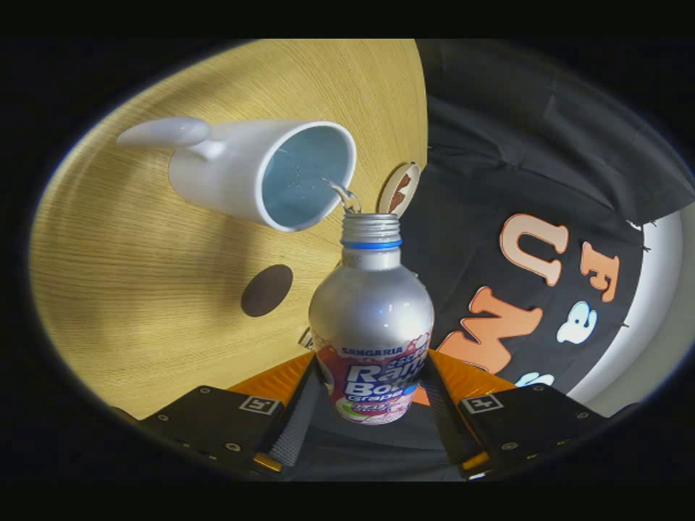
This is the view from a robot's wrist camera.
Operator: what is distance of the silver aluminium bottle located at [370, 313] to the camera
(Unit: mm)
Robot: approximately 95 millimetres
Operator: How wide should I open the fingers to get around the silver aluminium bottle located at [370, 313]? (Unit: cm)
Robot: approximately 5.9 centimetres
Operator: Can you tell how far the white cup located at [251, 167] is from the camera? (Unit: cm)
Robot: approximately 9.3 centimetres
